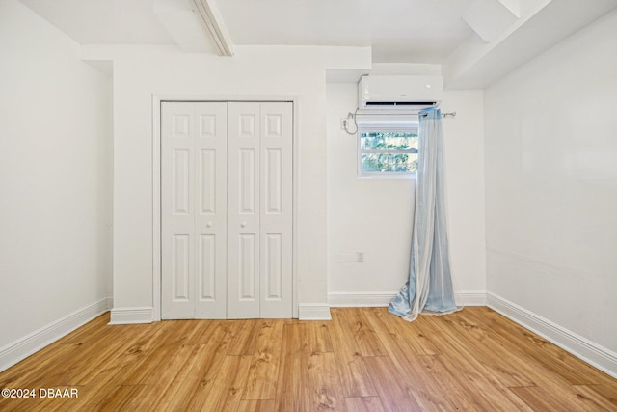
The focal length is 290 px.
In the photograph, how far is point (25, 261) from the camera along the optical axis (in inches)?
81.0

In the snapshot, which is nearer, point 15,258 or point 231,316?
point 15,258

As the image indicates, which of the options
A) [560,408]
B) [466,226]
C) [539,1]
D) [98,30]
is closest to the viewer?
[560,408]

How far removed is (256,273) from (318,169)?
3.74ft

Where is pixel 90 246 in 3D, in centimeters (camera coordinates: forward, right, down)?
(266, -203, 38)

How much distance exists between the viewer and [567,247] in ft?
6.91

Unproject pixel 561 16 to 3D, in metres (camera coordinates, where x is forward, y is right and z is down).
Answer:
(1.84, 1.64, -1.22)

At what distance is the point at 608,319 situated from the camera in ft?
6.00

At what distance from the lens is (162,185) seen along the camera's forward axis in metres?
2.66

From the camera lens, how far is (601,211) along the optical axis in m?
1.87

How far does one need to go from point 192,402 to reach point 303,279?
1327 millimetres

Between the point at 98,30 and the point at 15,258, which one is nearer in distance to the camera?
the point at 15,258

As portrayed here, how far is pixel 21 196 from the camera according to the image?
2031 mm

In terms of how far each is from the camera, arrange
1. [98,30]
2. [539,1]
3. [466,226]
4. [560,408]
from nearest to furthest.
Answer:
[560,408]
[539,1]
[98,30]
[466,226]

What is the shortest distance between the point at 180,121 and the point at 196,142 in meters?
0.25

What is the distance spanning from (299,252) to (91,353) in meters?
1.74

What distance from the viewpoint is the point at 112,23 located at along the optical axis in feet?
7.65

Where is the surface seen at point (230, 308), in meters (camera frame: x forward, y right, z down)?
(2.66, -0.72, 0.95)

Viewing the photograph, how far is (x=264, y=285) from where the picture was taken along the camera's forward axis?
269 cm

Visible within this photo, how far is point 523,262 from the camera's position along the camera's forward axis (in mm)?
2518

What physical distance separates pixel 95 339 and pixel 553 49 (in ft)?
14.0

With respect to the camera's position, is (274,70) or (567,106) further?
(274,70)

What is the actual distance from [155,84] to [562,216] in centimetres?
356
